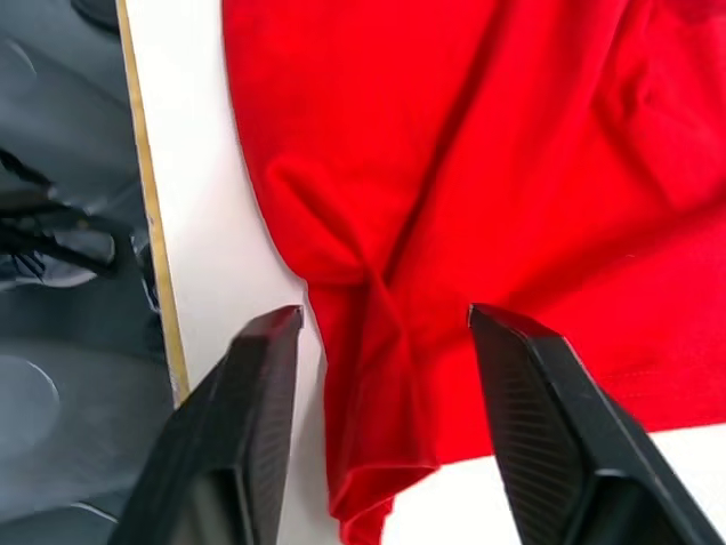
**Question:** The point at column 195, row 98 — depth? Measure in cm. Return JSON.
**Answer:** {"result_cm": 16.3}

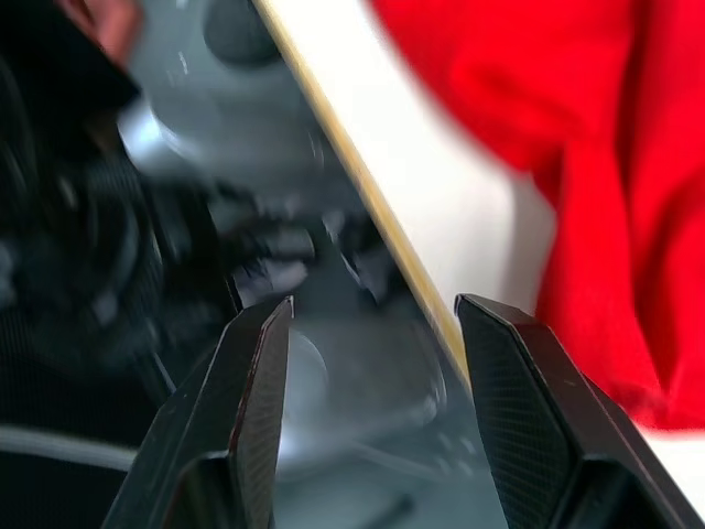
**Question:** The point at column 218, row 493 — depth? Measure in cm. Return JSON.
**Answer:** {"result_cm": 5.8}

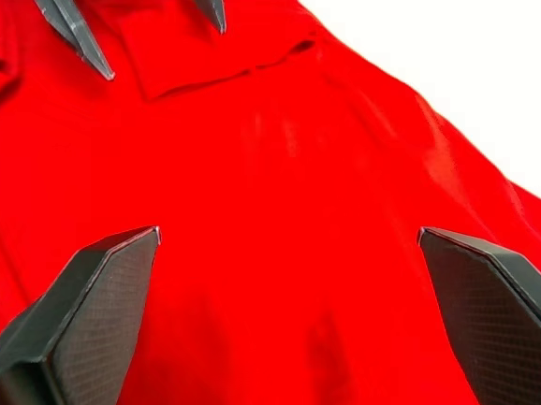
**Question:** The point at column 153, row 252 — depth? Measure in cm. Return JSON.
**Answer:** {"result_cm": 9.8}

